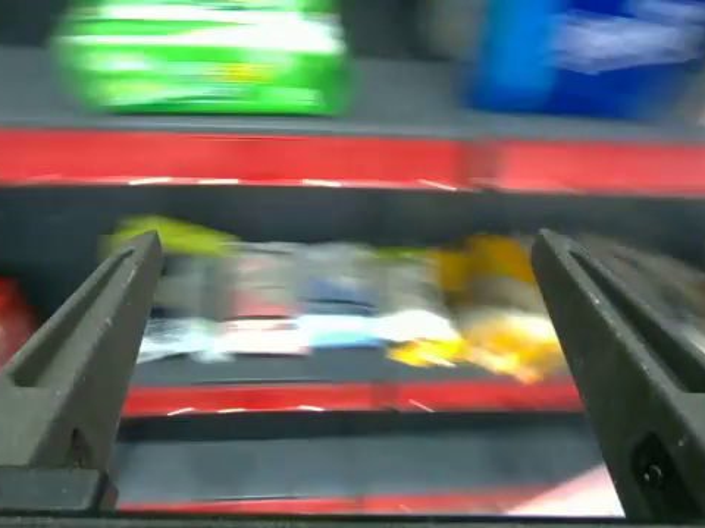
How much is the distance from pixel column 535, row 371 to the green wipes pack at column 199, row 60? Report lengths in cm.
Around 65.6 cm.
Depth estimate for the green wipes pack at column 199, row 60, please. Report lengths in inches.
Around 13.5 in.
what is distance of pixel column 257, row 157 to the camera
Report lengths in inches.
Around 14.6 in.
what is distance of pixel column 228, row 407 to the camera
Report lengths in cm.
Around 69.0 cm.
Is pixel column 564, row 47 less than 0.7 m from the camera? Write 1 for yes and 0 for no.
1
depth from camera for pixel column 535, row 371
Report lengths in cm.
Around 76.7 cm.
